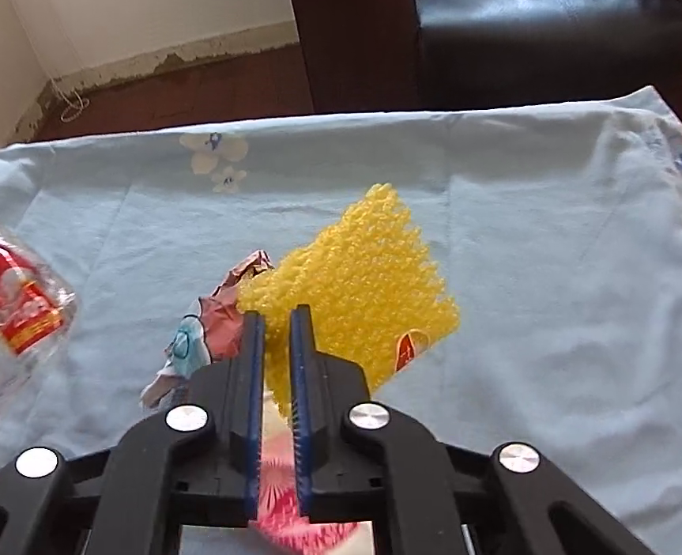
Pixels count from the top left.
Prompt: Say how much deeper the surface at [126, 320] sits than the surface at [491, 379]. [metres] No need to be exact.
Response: 0.04 m

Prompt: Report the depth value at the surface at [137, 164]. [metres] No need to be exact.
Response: 0.31 m

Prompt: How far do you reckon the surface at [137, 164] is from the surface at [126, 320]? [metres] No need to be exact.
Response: 0.12 m

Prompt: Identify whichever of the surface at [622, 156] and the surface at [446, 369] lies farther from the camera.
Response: The surface at [622, 156]

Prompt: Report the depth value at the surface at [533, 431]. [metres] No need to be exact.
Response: 0.18 m

